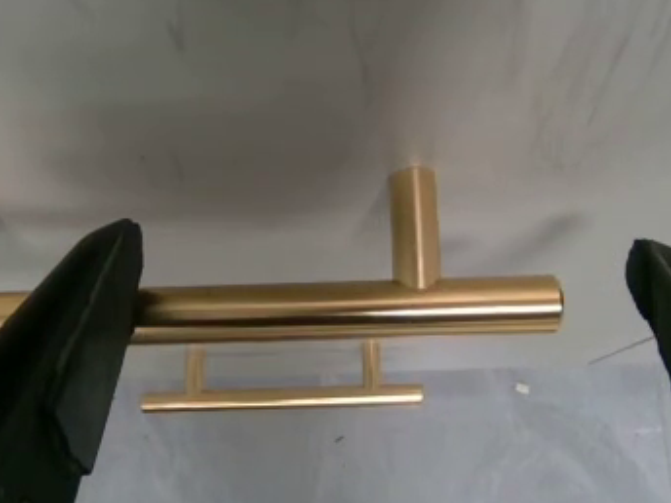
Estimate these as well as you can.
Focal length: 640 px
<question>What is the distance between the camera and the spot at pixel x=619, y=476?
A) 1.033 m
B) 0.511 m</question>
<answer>B</answer>
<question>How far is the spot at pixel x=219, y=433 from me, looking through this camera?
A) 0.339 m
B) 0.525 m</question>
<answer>B</answer>
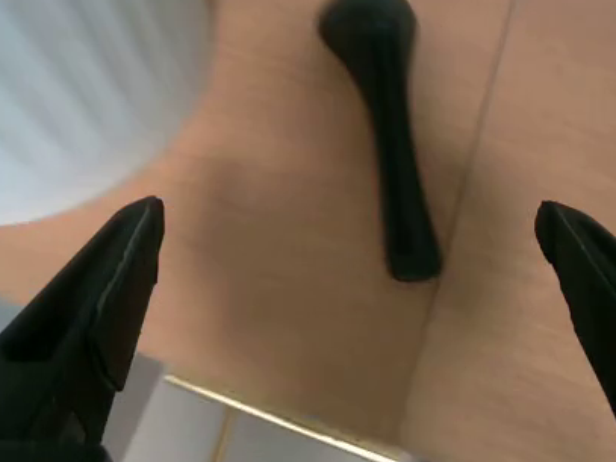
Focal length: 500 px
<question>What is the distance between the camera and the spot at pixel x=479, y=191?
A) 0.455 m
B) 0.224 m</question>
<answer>B</answer>
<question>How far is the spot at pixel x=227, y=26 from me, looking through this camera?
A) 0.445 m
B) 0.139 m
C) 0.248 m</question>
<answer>C</answer>
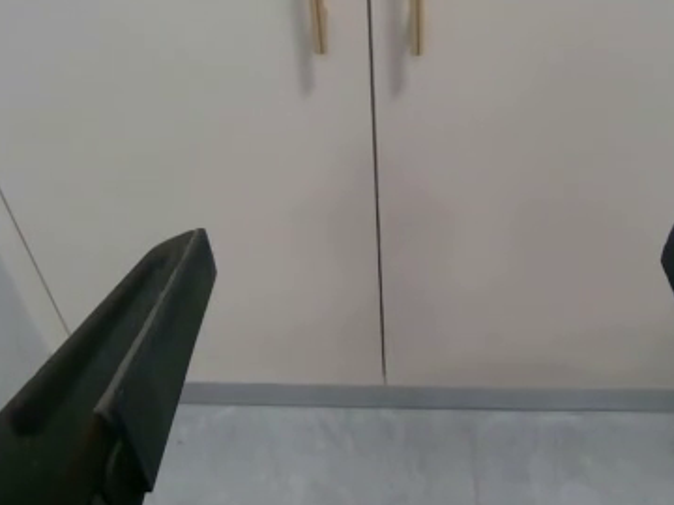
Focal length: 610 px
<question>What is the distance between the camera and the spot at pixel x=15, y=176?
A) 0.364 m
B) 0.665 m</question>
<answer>B</answer>
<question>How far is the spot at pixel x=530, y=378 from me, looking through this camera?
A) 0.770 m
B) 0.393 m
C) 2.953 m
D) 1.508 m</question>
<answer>A</answer>
